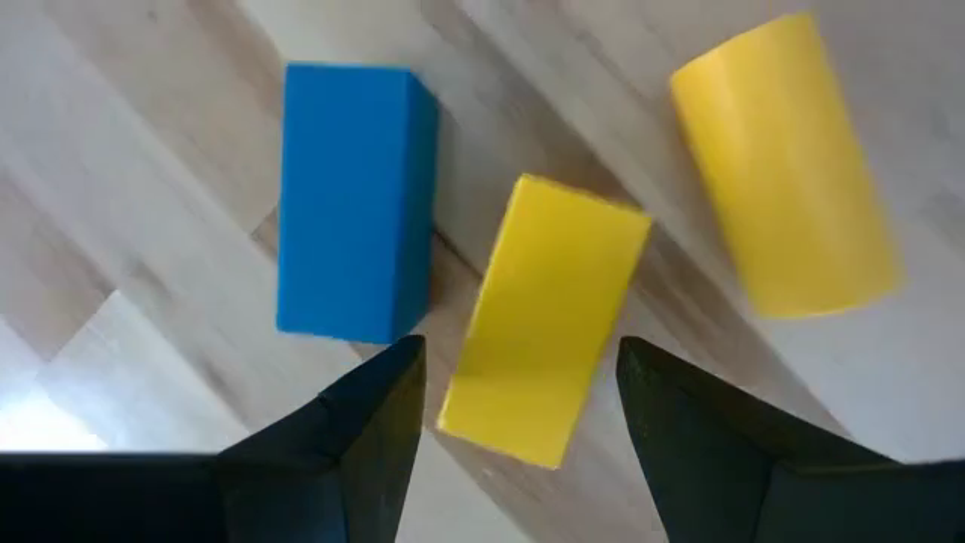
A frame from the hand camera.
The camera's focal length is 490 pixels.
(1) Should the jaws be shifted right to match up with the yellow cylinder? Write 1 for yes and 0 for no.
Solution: 1
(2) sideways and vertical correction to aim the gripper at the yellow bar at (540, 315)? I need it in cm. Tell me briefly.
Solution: Move the gripper 0.1cm right and 1.2cm up.
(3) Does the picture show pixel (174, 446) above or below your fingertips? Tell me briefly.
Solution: In the picture, pixel (174, 446) is below the fingertips.
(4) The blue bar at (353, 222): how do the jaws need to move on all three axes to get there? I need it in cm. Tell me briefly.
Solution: Should be 3.9cm left, 3.0cm up and 0.7cm forward.
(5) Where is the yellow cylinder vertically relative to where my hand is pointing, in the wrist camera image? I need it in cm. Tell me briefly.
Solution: Move 4.3cm up.
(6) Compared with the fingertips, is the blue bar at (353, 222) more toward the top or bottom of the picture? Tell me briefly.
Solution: The blue bar at (353, 222) is nearer the top of the picture than the fingertips.
